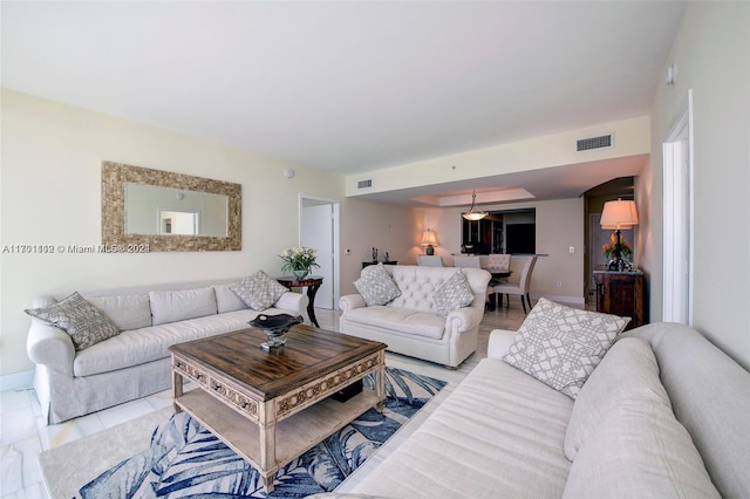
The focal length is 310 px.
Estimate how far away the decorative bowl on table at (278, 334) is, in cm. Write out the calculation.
Endpoints: (247, 322), (302, 322)
Real size ~ 37.9 cm
Apparent size = 302 - 247 = 55 px
Distance from the camera = focal length * real size / apparent size = 310 * 37.9 / 55 = 213.6 cm
